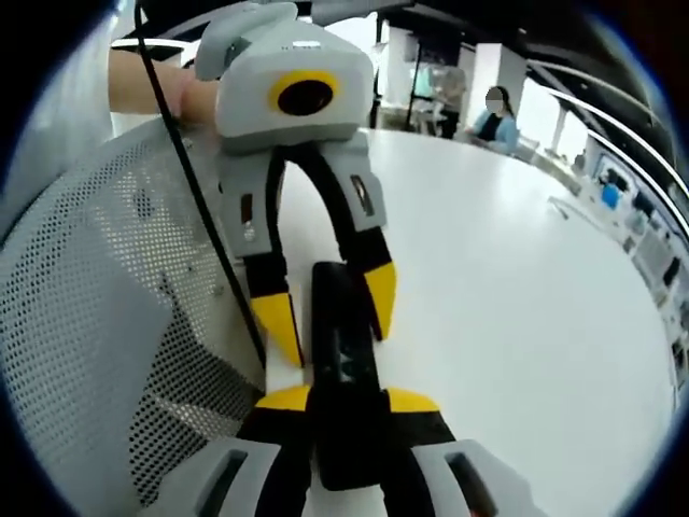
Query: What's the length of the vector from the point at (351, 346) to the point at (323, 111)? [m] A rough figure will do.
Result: Estimated: 0.12 m.
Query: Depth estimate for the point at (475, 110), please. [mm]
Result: Approximately 2281 mm.
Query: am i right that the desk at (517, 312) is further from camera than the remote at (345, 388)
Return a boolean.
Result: True
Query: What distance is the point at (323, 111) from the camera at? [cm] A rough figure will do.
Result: 8 cm, roughly.
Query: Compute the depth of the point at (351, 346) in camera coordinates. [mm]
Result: Approximately 127 mm.
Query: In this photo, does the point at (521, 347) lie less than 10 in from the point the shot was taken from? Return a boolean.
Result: True
